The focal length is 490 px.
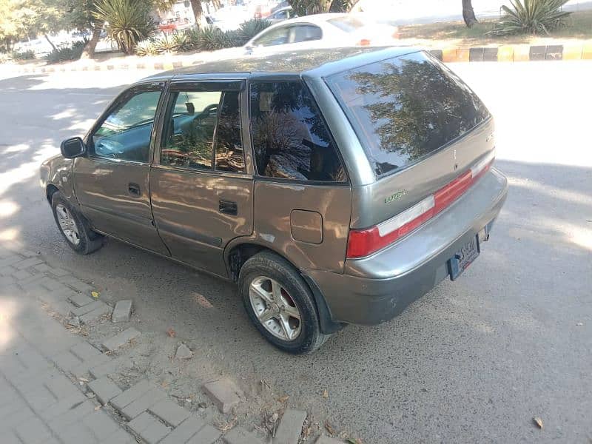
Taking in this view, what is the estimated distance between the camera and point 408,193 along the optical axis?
2.66 m

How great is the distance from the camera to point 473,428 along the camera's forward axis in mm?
2443

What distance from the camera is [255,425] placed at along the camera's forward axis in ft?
8.57

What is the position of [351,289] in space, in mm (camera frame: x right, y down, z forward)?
(293, 355, 2590)

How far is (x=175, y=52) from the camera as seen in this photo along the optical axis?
2170 cm

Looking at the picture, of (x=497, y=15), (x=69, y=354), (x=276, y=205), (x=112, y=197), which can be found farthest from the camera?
(x=497, y=15)

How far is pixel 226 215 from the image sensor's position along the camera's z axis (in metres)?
3.07

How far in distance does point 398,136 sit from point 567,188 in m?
3.00

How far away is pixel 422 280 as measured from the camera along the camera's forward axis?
2699 mm

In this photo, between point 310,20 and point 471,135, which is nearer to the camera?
point 471,135

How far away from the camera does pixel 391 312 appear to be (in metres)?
2.67

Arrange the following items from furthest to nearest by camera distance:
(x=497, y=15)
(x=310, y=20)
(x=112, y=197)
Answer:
1. (x=497, y=15)
2. (x=310, y=20)
3. (x=112, y=197)

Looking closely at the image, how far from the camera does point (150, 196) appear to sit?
3578mm

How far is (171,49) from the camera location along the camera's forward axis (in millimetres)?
21750

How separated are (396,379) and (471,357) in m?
0.48

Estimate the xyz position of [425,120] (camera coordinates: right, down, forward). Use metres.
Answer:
(0.77, -0.60, 2.91)

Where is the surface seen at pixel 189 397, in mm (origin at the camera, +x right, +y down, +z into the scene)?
(-618, 1016, 2852)

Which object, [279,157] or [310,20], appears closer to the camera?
[279,157]

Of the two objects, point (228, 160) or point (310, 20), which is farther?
point (310, 20)

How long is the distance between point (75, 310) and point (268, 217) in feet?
6.59

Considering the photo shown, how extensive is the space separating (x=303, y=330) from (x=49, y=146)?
791 cm

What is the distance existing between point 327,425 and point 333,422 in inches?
1.4

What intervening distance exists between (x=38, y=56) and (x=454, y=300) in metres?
36.2
